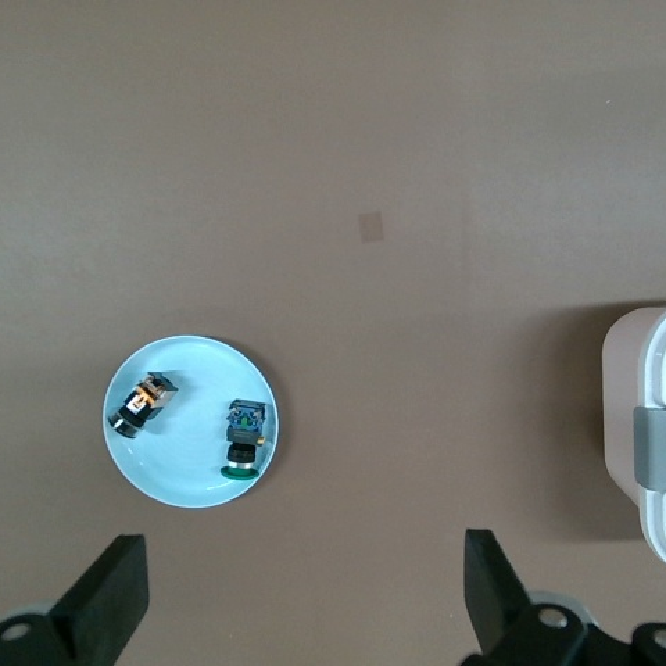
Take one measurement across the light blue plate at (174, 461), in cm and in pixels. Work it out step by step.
Physical span: about 18.2 cm
Edges: (190, 336), (190, 507)
Span in the image = 507 - 336 = 171 px
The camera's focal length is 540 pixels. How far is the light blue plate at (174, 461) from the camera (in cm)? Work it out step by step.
Depth = focal length * physical span / span in the image = 540 * 18.2 / 171 = 57.5 cm
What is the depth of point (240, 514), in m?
0.588
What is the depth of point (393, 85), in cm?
53.0
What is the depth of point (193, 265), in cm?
55.8
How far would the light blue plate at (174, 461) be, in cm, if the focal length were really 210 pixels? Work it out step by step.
Depth = focal length * physical span / span in the image = 210 * 18.2 / 171 = 22.4 cm
